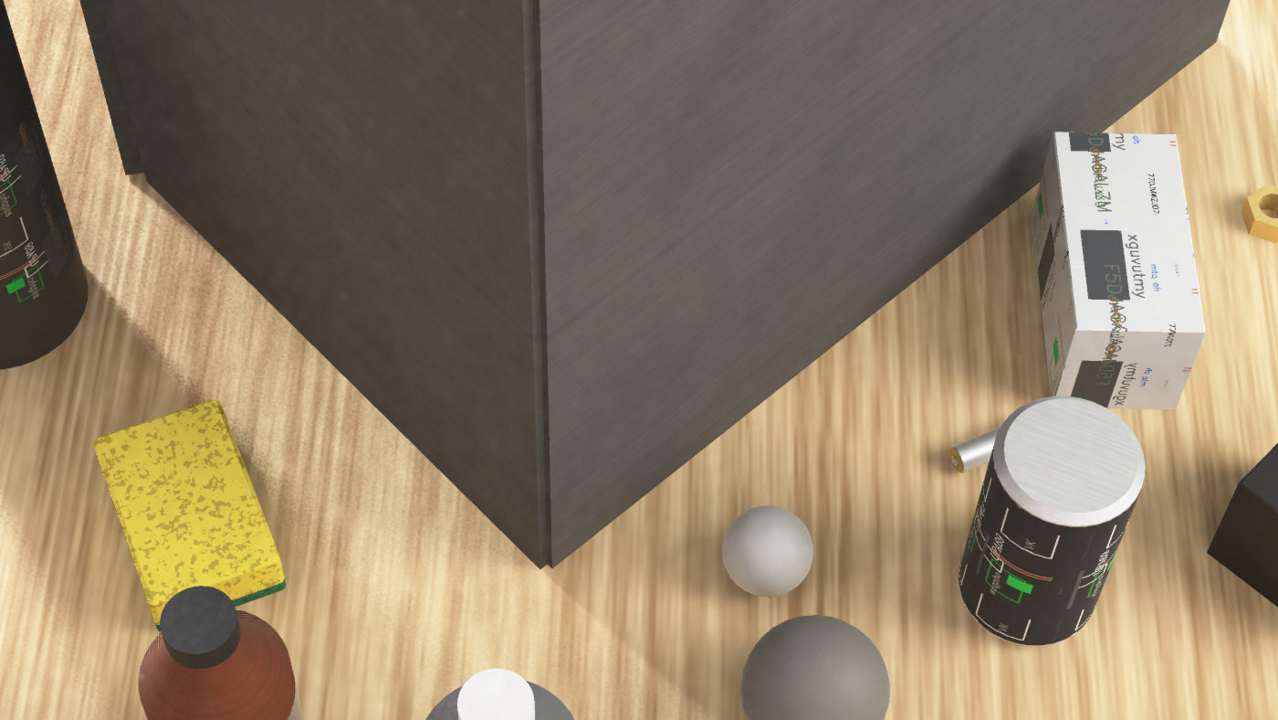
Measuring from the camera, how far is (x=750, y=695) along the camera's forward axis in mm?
1035

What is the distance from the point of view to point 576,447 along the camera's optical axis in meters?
1.047

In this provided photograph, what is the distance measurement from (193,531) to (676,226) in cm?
28.6

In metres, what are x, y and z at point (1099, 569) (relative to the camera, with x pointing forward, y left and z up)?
(1.048, -0.206, -0.094)

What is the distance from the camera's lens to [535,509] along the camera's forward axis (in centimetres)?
107.4

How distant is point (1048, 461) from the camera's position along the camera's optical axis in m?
1.015

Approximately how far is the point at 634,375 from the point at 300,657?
0.210 meters

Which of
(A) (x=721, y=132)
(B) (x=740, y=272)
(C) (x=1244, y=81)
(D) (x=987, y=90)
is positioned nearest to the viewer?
(A) (x=721, y=132)

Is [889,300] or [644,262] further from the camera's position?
[889,300]

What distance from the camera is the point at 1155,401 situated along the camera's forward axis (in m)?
1.170

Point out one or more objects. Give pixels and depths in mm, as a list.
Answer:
- can [1050, 519]: 1003 mm
- ball [768, 551]: 1081 mm

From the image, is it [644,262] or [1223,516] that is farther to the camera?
[1223,516]

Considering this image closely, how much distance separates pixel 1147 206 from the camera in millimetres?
1159

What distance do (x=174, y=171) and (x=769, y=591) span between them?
1.232 feet

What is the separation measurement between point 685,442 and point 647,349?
0.113 meters

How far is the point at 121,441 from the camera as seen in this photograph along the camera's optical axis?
3.668 ft

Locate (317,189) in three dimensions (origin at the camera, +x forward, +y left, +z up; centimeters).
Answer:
(104.8, 14.4, 7.6)

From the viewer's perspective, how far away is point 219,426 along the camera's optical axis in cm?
112.4
